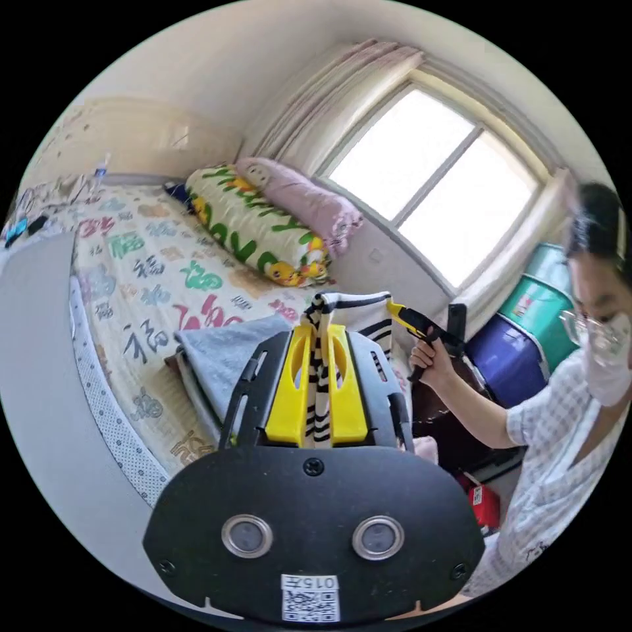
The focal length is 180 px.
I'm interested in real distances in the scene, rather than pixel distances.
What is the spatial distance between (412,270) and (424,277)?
101mm

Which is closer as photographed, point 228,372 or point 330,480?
point 330,480

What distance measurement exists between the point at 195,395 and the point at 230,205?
2.867ft

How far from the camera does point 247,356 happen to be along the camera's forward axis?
376 mm

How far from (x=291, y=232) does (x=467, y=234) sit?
138.4 cm

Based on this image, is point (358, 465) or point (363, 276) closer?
point (358, 465)

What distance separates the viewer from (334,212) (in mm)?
788

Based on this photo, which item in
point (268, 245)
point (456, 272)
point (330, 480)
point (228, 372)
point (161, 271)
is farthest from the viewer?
point (456, 272)

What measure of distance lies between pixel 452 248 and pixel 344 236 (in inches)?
37.71

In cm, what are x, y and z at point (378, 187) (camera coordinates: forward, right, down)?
(123.3, 47.7, -110.2)

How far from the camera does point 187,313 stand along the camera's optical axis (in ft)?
1.407

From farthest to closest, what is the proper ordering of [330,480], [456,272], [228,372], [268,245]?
[456,272]
[268,245]
[228,372]
[330,480]

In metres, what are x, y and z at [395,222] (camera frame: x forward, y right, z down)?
(1.275, 0.600, -0.793)

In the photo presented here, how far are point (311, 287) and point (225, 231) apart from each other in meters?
0.571

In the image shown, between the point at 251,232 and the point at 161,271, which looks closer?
the point at 161,271

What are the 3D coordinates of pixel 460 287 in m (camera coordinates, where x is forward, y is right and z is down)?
(1.171, 1.089, -0.272)

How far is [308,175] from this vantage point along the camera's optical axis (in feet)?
3.562

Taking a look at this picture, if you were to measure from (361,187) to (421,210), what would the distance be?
52.4 centimetres

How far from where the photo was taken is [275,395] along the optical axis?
0.075 m

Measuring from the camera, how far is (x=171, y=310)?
0.399 metres

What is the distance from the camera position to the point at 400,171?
1.102m

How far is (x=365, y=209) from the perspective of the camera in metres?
1.253

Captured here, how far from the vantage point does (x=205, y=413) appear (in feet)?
0.856
